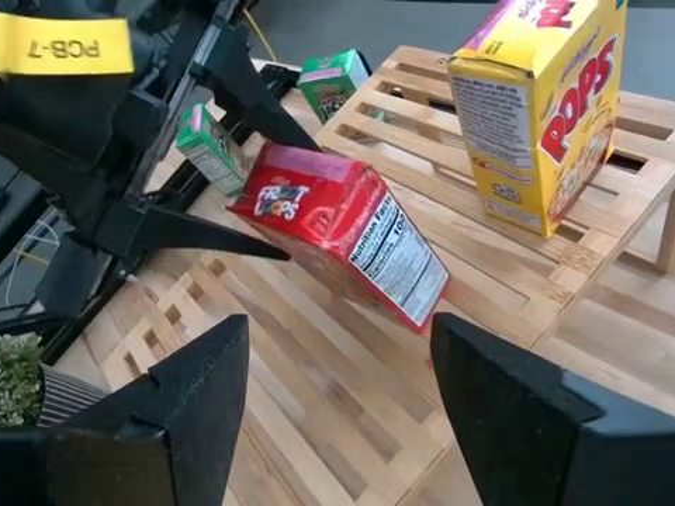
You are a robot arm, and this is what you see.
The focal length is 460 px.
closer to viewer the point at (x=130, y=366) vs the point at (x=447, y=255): the point at (x=447, y=255)
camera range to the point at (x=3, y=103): 165 mm
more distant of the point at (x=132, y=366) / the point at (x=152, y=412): the point at (x=132, y=366)
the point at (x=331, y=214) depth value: 188 mm
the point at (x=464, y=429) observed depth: 91 mm
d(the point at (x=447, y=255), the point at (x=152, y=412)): 258 mm
